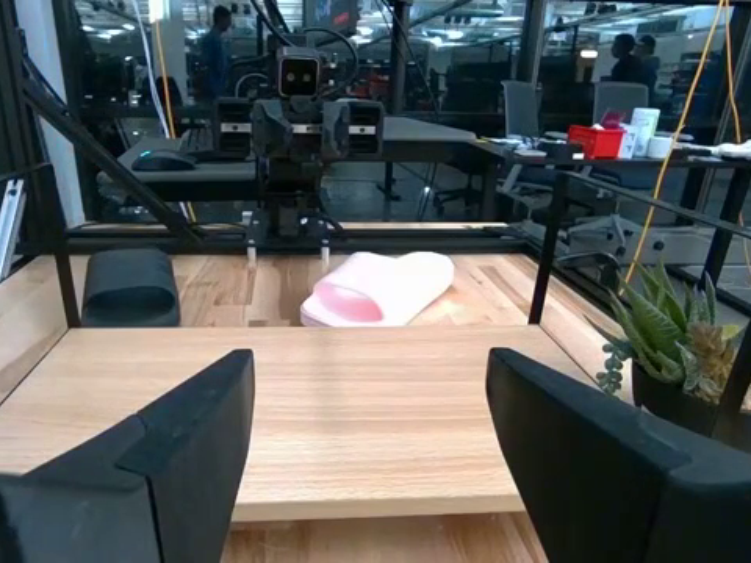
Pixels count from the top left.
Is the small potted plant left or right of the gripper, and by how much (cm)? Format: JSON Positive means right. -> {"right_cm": 22}
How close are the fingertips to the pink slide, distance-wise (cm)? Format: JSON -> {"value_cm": 40}
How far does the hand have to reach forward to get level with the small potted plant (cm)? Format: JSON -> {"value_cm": 20}
